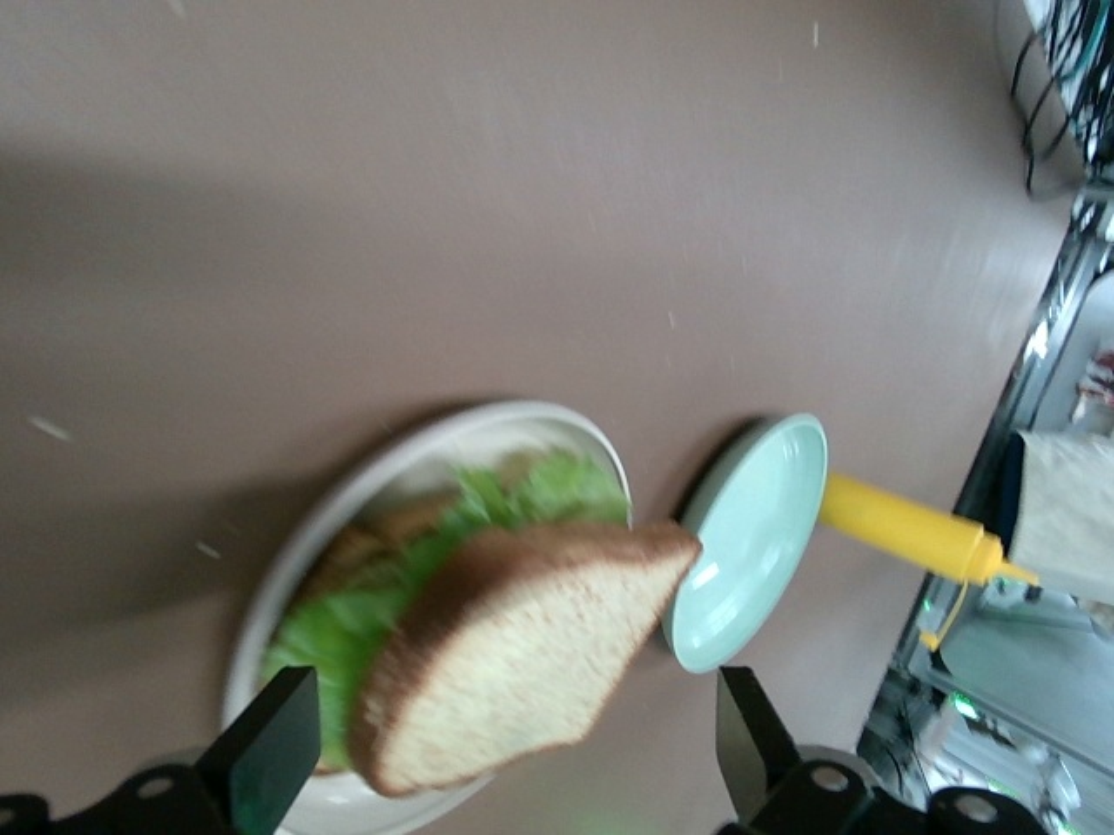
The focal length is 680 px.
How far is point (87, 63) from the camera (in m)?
0.16
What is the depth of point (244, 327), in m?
0.20
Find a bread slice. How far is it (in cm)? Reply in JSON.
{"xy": [500, 668], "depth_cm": 21.8}
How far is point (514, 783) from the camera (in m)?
0.41
